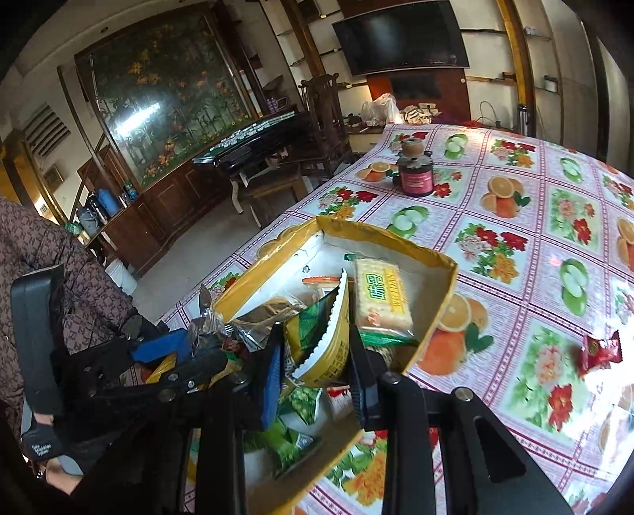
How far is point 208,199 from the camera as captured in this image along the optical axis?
266.9 cm

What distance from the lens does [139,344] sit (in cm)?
15.9

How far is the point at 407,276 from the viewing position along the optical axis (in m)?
0.245

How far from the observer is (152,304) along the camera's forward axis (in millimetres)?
1767

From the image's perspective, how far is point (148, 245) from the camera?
7.419ft

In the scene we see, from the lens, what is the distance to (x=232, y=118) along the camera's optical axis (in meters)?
2.579

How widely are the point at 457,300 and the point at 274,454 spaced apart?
0.212 metres

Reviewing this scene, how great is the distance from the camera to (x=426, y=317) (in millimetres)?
205

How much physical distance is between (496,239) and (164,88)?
3234 millimetres

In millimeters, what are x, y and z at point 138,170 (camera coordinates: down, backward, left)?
(-1078, -2046, 1952)

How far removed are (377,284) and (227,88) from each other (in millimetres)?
3364

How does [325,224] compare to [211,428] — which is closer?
[211,428]

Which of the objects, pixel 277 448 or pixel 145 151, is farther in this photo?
pixel 145 151

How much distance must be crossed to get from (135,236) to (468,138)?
9.361ft

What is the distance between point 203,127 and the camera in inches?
93.94

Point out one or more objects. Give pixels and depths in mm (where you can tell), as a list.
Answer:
- red snack packet (598, 351)
- yellow cardboard box (432, 254): 217 mm
- fruit-print tablecloth (515, 222): 241 mm
- dark jar (415, 174): 322 mm

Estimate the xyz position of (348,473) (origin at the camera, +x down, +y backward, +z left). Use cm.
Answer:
(15.4, -13.4, -2.6)

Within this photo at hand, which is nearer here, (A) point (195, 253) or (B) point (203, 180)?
(A) point (195, 253)
